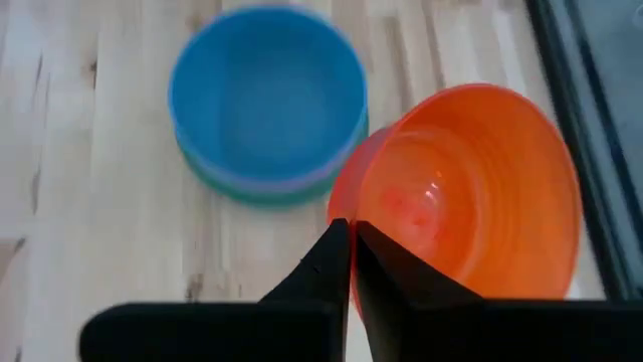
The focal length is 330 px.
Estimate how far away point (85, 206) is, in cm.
31.5
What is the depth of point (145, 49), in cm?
36.0
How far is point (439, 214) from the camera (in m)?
0.165
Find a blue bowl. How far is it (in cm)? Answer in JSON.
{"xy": [268, 81], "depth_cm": 31.9}
